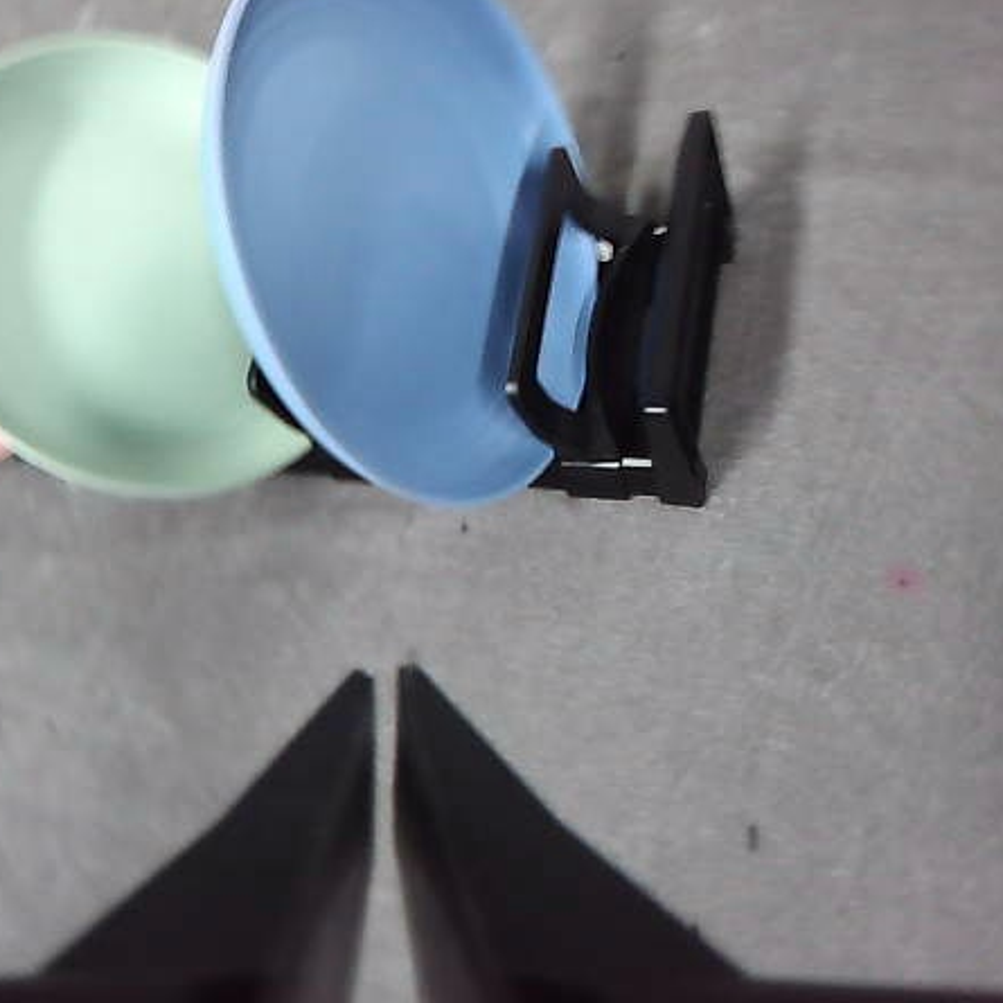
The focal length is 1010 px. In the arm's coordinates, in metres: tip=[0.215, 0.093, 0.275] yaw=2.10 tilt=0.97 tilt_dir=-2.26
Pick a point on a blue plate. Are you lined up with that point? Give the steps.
Blue plate: pixel (375, 201)
Going straight down, the gripper lands at: (734, 914)
Offset right in the image ≈ -0.070 m
Offset up in the image ≈ 0.225 m
Image right, in the arm's axes = (cos(yaw), sin(yaw)) = (cos(2.10), sin(2.10)) = (-0.505, 0.863)
Image up, in the arm's axes = (-sin(yaw), cos(yaw)) = (-0.863, -0.505)
Move = offset right * image right + offset up * image up = -0.070 * (-0.505, 0.863) + 0.225 * (-0.863, -0.505) = (-0.159, -0.174) m
Goal = tip + move = (0.215, 0.093) + (-0.159, -0.174) = (0.056, -0.081) m
Length of the move = sqrt((-0.159)^2 + (-0.174)^2) = 0.236 m
Lined up (within 0.02 m)? 0.236 >= 0.02, so no
